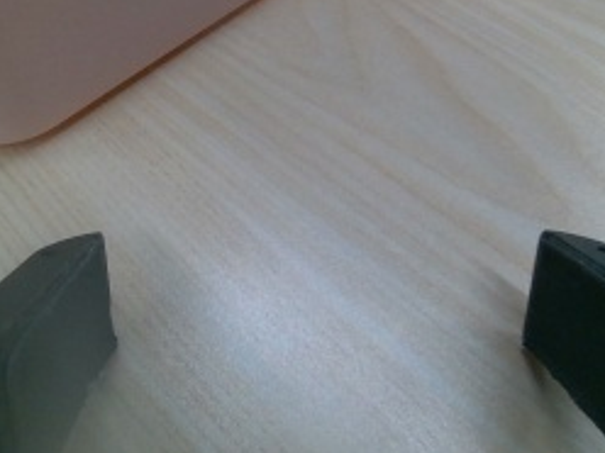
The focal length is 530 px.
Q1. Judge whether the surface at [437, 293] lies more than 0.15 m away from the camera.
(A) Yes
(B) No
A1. (B)

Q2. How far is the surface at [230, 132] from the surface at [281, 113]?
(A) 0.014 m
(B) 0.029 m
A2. (A)

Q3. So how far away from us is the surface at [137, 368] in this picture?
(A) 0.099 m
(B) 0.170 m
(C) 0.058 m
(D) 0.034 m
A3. (A)

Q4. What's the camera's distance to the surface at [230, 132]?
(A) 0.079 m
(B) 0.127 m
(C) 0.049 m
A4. (B)

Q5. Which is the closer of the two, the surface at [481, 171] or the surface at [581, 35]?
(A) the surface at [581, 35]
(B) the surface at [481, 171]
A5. (B)

